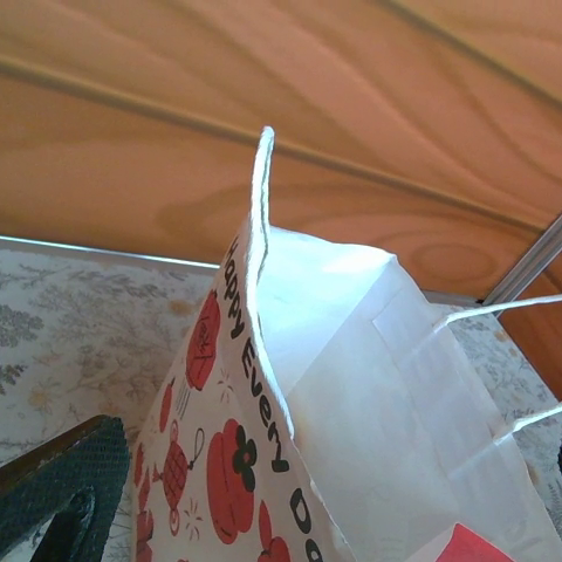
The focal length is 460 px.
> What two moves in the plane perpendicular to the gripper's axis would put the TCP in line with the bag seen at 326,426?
You'd move 11 millimeters left and 188 millimeters down.
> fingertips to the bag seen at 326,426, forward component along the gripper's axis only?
I'd say 196 millimeters.
